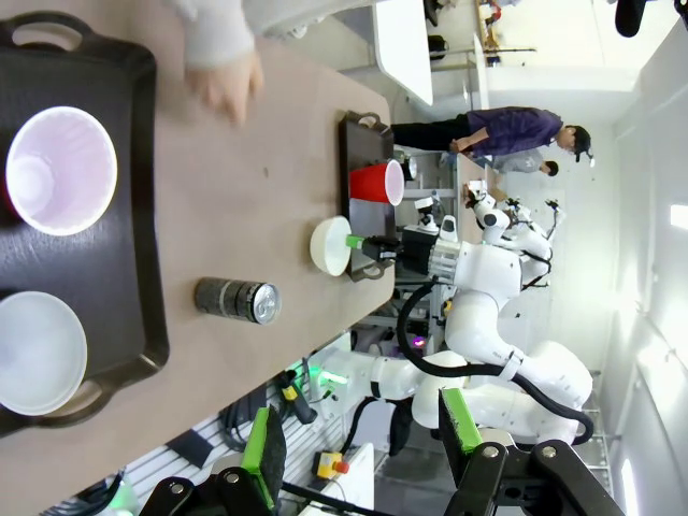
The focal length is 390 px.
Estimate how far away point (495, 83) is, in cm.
447.3
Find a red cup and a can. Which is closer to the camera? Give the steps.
Red cup: at (378, 183), depth ≈ 94.0 cm
Can: at (252, 301), depth ≈ 49.8 cm
Compare the depths: 49.8 < 94.0
Closer to the camera: can
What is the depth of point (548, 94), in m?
4.222
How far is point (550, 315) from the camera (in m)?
4.851
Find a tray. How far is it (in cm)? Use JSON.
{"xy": [101, 269], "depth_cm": 40.3}
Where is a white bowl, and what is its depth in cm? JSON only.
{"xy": [44, 354], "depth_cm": 31.7}
